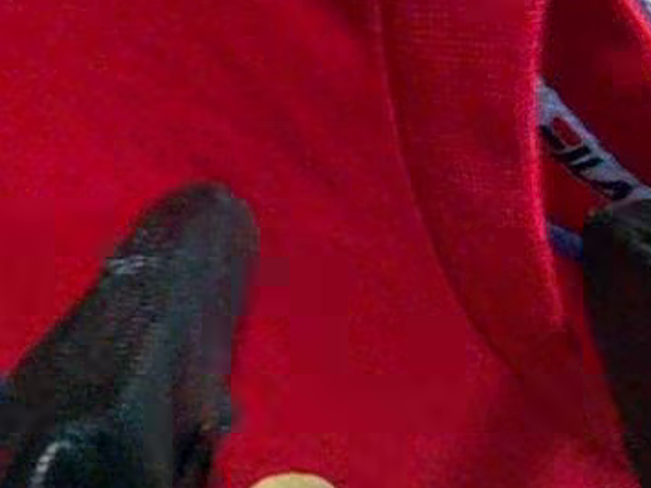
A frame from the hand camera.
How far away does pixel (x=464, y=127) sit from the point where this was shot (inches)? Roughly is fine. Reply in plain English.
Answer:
Roughly 4 in from the viewpoint.
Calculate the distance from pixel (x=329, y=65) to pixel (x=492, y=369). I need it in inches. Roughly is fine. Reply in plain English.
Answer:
About 2 in, straight-line.
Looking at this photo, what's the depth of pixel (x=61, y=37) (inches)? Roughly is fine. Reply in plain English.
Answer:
Somewhere near 4 in.
